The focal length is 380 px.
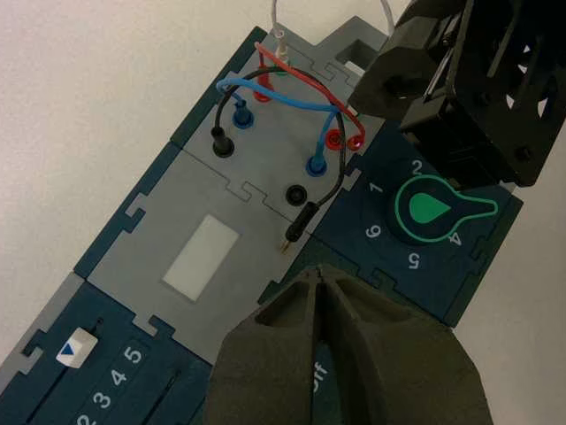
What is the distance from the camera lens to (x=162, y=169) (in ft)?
0.808

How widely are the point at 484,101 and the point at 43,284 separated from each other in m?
0.340

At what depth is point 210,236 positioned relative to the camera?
9.55 inches

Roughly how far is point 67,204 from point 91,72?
0.119m

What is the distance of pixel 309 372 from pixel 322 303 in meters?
0.050

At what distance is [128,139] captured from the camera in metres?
0.335

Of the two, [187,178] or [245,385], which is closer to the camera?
[245,385]

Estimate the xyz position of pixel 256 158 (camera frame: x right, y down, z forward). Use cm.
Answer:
(-1.7, -3.5, 25.0)

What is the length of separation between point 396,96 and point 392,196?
0.071 metres

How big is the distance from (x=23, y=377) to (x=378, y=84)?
0.258 meters

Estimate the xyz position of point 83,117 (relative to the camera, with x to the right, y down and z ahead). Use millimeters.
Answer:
(-173, -83, 336)

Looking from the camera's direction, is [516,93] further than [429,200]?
No

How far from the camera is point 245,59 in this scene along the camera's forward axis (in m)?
0.260

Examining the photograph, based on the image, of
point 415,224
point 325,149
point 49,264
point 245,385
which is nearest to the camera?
point 245,385

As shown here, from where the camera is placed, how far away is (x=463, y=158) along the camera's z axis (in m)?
0.126

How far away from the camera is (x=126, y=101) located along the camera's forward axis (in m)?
0.339

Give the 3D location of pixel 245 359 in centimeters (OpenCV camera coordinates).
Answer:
(-0.7, 2.8, 7.4)

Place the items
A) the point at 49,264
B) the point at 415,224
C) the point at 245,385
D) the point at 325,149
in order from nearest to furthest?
1. the point at 245,385
2. the point at 415,224
3. the point at 325,149
4. the point at 49,264

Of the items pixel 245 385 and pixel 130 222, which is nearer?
pixel 245 385

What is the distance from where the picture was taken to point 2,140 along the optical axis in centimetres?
33.0

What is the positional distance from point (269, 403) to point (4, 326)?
332 mm

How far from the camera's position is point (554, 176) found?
0.349 metres

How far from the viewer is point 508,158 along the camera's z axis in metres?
0.118
